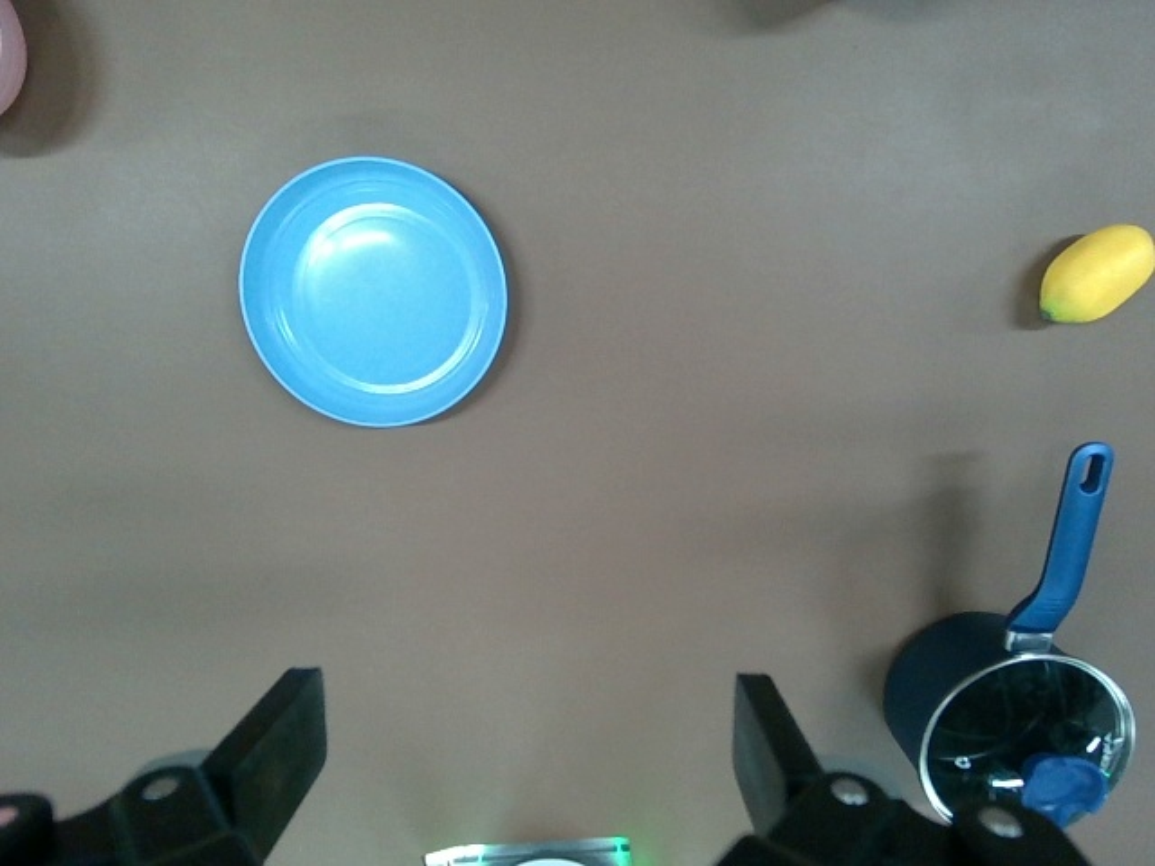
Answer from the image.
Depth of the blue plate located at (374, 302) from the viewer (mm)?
542
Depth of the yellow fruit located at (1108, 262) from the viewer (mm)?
508
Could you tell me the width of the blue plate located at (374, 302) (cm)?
20
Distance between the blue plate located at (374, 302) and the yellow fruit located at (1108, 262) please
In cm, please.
55
